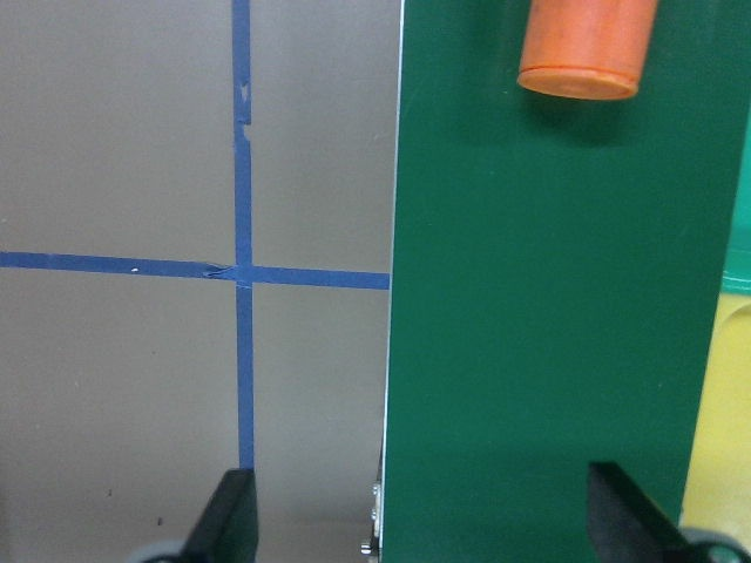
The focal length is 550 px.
Prompt: How far should the hand move laterally to line up with the plain orange cylinder at (584, 46)?
(A) left: 0.06 m
(B) right: 0.06 m
Response: B

Prompt: Tell me the distance from the viewpoint to the plain orange cylinder at (584, 46).
(A) 0.31 m
(B) 0.20 m
(C) 0.49 m
Response: B

Prompt: In camera terms, does the TCP go up or down to point at the plain orange cylinder at (584, 46)?
(A) up
(B) down
Response: A

